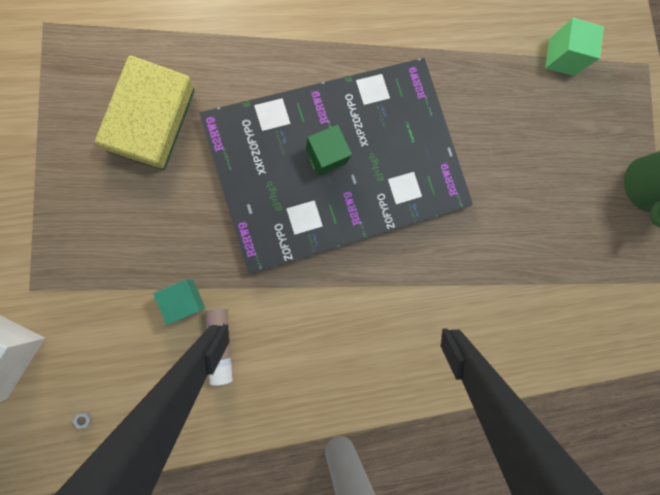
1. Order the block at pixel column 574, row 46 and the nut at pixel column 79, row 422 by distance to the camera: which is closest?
nut
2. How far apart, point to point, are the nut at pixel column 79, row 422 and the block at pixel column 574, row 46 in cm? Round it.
63
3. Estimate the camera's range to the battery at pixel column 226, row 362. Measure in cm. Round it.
37
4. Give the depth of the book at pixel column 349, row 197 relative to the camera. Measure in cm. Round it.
40
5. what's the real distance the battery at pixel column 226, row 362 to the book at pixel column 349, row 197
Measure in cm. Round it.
20
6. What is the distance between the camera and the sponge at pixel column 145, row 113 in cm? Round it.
37
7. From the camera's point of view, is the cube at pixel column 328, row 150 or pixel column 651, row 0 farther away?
pixel column 651, row 0
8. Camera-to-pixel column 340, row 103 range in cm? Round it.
41
